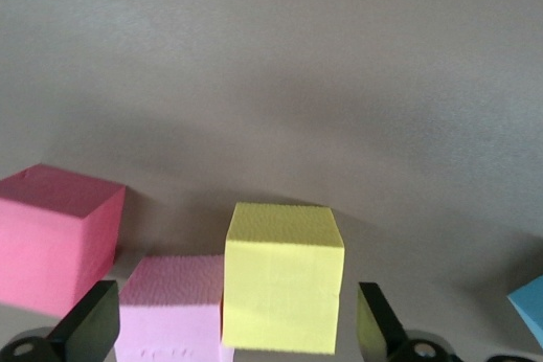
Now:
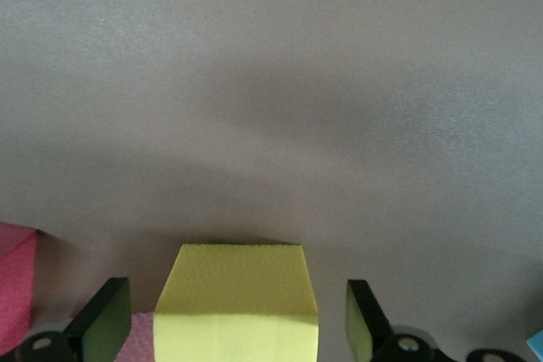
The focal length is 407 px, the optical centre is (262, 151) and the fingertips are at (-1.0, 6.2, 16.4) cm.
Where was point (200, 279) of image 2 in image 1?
[254, 224]
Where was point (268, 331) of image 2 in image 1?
[307, 259]
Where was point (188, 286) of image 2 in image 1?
[247, 227]
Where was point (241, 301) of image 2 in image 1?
[287, 237]
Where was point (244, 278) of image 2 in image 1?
[287, 225]
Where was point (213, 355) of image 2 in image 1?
[267, 273]
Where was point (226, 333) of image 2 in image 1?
[277, 258]
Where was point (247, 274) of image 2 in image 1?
[289, 222]
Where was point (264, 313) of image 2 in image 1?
[305, 244]
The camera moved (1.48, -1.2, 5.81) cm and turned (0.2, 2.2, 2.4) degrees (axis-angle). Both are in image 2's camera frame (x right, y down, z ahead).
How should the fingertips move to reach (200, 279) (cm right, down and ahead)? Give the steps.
Same point in image 1: (254, 224)
Lens distortion: small
Corrected for the turn = (254, 224) rotated by (-0.2, -2.2, -2.4) degrees = (241, 226)
Shift in y = 226 − 279 = -53 px
Pixels from centre = 226 − 151 = 75 px
Depth = (focal length × move down − pixels from centre × move ahead) / shift = (407 × (-1.2) − 75 × 5.81) / (-53) = (-488.4 − 435.75) / (-53) = -924.15 / (-53) = 17.4 cm
Right of the camera = (x − centre x) × depth / focal length = (200 − 262) × 17.4 / 407 = -2.7 cm
Down from the camera = (y − centre y) × depth / focal length = (279 − 151) × 17.4 / 407 = 5.5 cm
From the fingertips = (right, down, depth) − fingertips = (-2.7, 5.5, 17.4) − (-1.0, 6.2, 16.4) = (-1.7, -0.7, 1.0) cm
Is that point where the fingertips would close? maybe
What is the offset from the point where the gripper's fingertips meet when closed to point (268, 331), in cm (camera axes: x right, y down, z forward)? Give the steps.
Same point in image 1: (307, 259)
Lens distortion: small
Corrected for the turn = (307, 259) rotated by (-0.2, -2.2, -2.4) degrees = (296, 258)
Shift in y = 258 − 331 = -73 px
Pixels from centre = 258 − 151 = 107 px
Depth = (focal length × move down − pixels from centre × move ahead) / shift = (407 × (-1.2) − 107 × 5.81) / (-73) = (-488.4 − 621.67) / (-73) = -1110.07 / (-73) = 15.2 cm
Right of the camera = (x − centre x) × depth / focal length = (268 − 262) × 15.2 / 407 = 0.2 cm
Down from the camera = (y − centre y) × depth / focal length = (331 − 151) × 15.2 / 407 = 6.7 cm
From the fingertips = (right, down, depth) − fingertips = (0.2, 6.7, 15.2) − (-1.0, 6.2, 16.4) = (1.2, 0.5, -1.2) cm
Is that point where the fingertips would close? yes
